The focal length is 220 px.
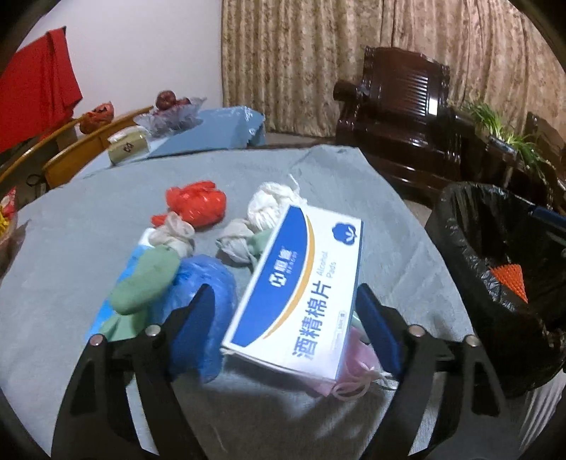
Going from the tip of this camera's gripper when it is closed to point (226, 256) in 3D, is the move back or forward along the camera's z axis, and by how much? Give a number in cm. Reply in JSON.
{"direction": "forward", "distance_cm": 6.9}

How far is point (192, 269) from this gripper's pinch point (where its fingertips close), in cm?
6.8

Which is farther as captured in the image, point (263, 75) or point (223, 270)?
point (263, 75)

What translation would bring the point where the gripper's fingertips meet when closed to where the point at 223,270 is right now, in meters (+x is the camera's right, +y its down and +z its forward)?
(-0.046, -0.006, 0.027)

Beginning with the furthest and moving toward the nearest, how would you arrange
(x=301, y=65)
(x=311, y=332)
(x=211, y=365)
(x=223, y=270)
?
(x=301, y=65), (x=223, y=270), (x=211, y=365), (x=311, y=332)

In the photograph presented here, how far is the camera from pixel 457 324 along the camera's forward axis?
12.2 cm

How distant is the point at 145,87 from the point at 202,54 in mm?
775

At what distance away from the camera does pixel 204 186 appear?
22.6 centimetres

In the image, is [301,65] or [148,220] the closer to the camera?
[148,220]

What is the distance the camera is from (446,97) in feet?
3.419

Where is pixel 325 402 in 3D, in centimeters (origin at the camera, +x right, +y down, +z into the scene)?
(2.5, 10.6, 10.4)

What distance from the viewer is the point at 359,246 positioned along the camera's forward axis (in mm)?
126

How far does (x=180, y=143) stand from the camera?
1.634 ft

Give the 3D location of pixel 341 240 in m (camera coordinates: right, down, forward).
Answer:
(0.034, 0.004, 0.127)

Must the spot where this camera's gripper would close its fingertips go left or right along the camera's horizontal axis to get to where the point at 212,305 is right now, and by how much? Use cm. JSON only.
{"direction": "left", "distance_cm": 3.7}

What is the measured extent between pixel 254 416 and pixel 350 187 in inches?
10.77

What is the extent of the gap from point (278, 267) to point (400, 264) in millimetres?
130

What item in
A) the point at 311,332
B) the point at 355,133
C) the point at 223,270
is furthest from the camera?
the point at 355,133

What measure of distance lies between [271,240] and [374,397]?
0.123 meters

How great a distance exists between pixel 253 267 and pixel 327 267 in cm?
9.0

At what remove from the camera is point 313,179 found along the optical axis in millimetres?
296

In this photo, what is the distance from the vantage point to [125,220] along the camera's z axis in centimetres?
24.6

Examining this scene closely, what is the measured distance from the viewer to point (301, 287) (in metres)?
0.106

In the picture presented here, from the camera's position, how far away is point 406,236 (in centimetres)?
20.2

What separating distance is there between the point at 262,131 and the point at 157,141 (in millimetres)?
571

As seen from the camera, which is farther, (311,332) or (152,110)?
(152,110)

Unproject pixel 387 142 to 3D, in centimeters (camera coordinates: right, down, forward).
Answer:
(57.0, -49.5, 103.4)
